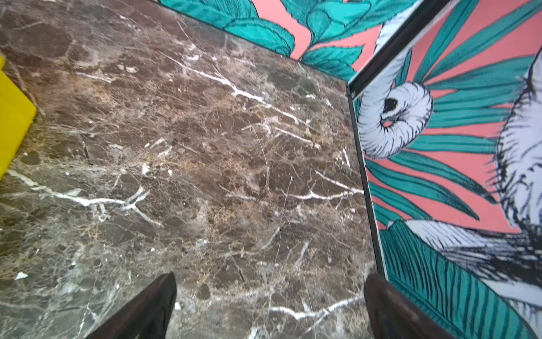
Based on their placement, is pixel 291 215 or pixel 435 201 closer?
pixel 291 215

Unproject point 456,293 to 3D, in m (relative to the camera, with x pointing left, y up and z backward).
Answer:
(-0.286, -0.170, -0.289)

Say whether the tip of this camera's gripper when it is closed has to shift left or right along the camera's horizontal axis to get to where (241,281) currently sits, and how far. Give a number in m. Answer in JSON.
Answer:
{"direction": "left", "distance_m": 0.035}

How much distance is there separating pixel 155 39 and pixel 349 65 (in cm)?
46.1

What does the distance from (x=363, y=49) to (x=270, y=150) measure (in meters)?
0.374

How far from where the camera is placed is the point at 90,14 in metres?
0.312

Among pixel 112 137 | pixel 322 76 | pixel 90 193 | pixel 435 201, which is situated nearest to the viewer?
pixel 90 193

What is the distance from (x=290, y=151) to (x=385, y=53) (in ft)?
1.179

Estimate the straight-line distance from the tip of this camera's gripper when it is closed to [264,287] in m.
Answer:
0.191

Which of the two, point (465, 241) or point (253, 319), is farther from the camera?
point (465, 241)

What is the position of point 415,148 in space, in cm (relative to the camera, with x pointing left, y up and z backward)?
(-29.7, 4.8, -38.5)

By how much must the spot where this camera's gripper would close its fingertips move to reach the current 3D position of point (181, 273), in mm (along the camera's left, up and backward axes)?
(106, -63, -138)

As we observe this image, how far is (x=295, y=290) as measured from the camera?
274 mm

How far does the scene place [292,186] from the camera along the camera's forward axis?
0.335m

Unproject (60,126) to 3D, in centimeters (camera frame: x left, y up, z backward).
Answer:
(26.4, 5.7, -24.2)

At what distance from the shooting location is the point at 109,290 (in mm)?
204

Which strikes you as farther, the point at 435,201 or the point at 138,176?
the point at 435,201

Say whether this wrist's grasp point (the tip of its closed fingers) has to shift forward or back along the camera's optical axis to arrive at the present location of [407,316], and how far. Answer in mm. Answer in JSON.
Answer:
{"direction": "back", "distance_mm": 30}

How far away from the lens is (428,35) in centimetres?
40.0

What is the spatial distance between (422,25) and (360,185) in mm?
345

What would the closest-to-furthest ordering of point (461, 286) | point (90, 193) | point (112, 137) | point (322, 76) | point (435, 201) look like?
1. point (90, 193)
2. point (112, 137)
3. point (461, 286)
4. point (435, 201)
5. point (322, 76)

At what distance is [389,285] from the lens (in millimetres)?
80

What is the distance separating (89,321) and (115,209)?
0.107 meters

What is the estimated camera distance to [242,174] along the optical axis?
1.013 ft

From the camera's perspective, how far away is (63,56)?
273 mm

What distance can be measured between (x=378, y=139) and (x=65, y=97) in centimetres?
58.8

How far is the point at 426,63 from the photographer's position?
15.50 inches
